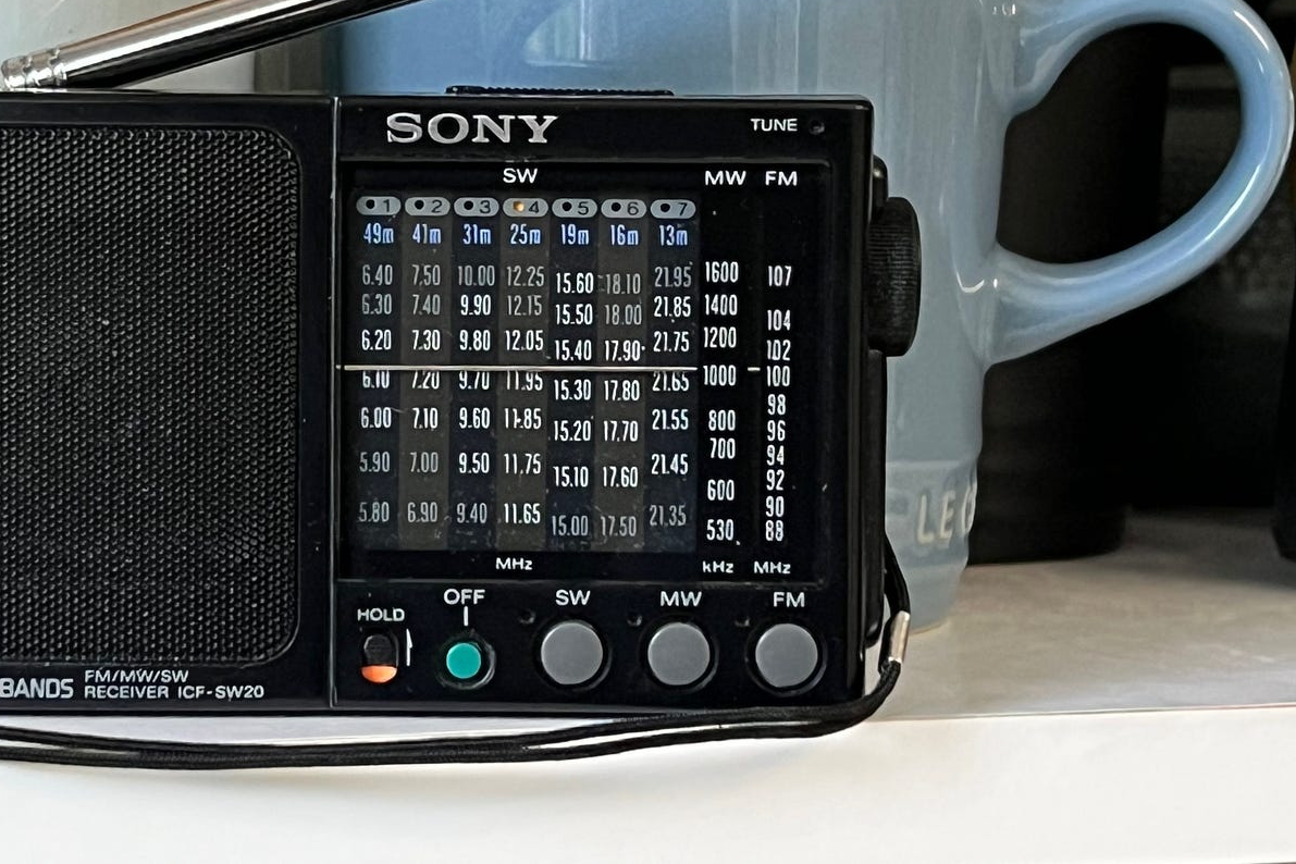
Q1. Find the depth of the black radio body at <393, 402>. Reply in plain English.
A1. I'd say 36.0 cm.

Q2. Find the depth of the speaker grille at <111, 392>. Reply in plain English.
A2. I'd say 35.9 cm.

Q3. Find the depth of the strap loop at <320, 756>. Reply in plain English.
A3. I'd say 34.4 cm.

